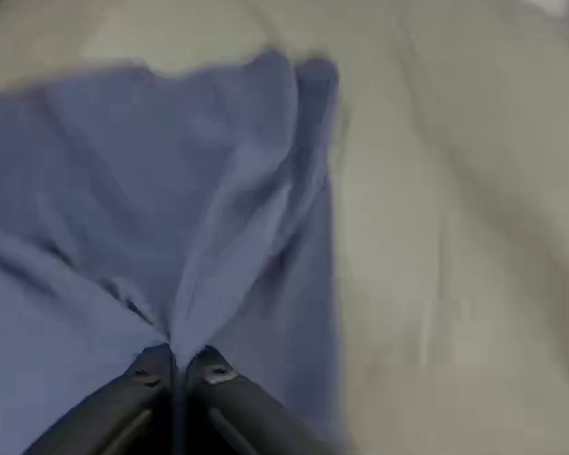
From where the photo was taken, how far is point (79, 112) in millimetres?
252

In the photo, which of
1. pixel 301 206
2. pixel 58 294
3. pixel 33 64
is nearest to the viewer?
pixel 58 294

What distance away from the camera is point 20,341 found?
162 millimetres

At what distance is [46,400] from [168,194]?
5.63 inches

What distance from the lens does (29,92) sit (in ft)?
0.847

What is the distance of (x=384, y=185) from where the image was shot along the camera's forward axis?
0.968ft

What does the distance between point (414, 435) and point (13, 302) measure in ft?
0.767

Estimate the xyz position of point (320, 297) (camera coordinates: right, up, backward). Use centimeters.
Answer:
(2.3, -4.1, -23.1)

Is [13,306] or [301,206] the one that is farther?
[301,206]

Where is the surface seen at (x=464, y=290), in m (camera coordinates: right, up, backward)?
(0.128, -0.045, -0.257)

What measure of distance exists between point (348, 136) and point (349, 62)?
0.125 meters

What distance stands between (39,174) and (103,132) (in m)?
0.057

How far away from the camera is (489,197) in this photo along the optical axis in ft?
1.042

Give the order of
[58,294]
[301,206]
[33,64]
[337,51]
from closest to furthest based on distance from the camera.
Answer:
[58,294] → [301,206] → [33,64] → [337,51]

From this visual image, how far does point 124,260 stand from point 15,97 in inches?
7.36

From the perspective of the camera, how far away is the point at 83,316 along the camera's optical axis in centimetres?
17.8

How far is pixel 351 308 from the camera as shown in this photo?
23.1 centimetres

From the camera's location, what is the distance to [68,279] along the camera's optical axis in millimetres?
184

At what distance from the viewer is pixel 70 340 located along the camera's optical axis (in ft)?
0.562

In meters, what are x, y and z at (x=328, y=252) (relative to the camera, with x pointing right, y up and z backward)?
(0.029, -0.016, -0.249)

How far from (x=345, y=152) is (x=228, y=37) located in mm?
192

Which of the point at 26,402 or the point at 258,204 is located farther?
the point at 258,204
